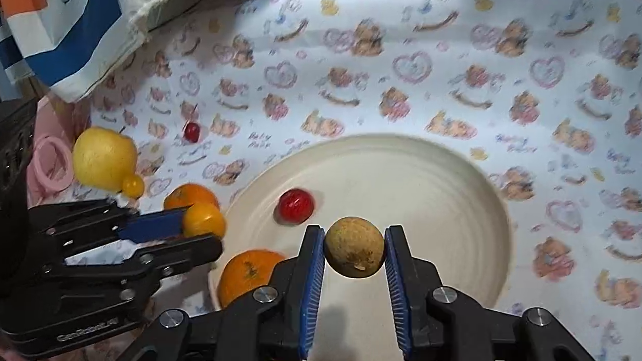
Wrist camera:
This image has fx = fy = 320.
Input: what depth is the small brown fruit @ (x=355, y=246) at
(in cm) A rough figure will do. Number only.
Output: 11
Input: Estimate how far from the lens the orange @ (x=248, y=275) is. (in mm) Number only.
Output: 152
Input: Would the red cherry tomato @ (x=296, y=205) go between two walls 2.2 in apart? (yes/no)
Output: Yes.
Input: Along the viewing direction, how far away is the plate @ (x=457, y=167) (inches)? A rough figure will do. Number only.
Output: 9
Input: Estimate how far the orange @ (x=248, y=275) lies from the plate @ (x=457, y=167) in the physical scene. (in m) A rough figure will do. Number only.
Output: 0.16
